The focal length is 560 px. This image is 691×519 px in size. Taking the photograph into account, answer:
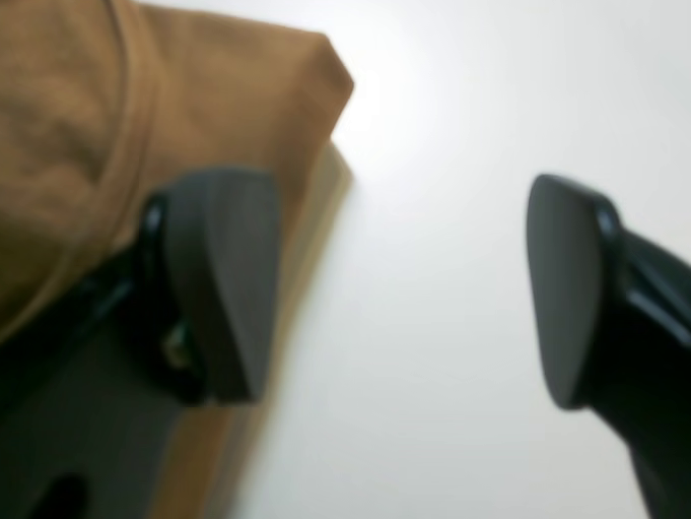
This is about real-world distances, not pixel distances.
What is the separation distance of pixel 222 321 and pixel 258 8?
200 millimetres

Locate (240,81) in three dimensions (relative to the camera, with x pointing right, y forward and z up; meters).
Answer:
(-0.034, 0.188, 0.059)

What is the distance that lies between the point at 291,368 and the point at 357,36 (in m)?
0.144

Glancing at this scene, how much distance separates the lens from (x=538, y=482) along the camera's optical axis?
7.43 inches

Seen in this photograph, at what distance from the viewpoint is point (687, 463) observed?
6.7 centimetres

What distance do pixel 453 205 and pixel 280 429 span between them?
0.106 meters

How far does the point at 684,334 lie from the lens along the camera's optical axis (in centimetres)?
6.6

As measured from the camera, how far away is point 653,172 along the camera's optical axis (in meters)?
0.222

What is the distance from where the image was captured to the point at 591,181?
221 millimetres

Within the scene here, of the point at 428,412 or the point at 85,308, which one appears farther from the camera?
the point at 428,412

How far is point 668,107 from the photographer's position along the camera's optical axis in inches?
9.10

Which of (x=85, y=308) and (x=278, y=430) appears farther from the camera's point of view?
(x=278, y=430)

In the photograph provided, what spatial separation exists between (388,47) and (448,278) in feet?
0.349

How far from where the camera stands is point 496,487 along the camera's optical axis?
0.619 ft

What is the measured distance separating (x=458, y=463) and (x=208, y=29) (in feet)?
0.563

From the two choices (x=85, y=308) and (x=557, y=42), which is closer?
(x=85, y=308)

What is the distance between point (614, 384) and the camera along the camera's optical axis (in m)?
0.081

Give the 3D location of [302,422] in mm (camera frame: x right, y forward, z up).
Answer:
(-14, 197, -56)

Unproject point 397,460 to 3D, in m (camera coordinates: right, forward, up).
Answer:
(0.018, 0.192, -0.069)

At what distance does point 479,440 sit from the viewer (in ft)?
0.634

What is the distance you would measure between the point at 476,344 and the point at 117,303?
14.9cm
